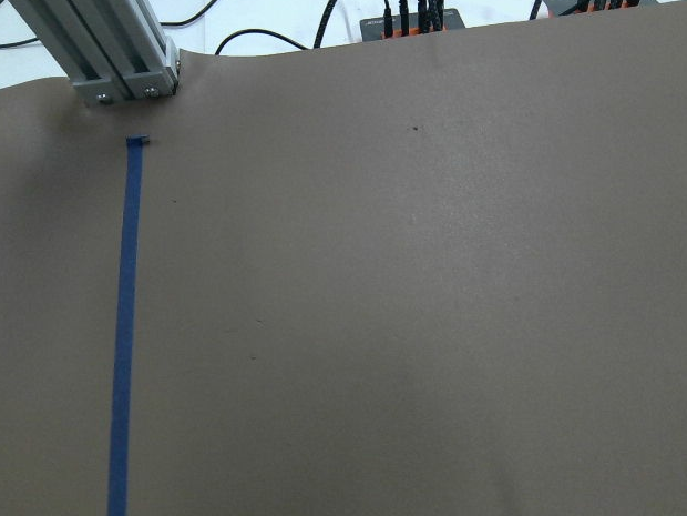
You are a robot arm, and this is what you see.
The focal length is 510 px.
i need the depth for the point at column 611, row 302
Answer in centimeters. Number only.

28.6

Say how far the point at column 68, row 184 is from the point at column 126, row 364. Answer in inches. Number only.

5.2

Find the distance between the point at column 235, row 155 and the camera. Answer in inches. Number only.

13.3

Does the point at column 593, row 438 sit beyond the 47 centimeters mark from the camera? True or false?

false

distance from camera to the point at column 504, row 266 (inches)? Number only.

11.7

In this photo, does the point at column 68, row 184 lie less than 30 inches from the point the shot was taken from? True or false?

true

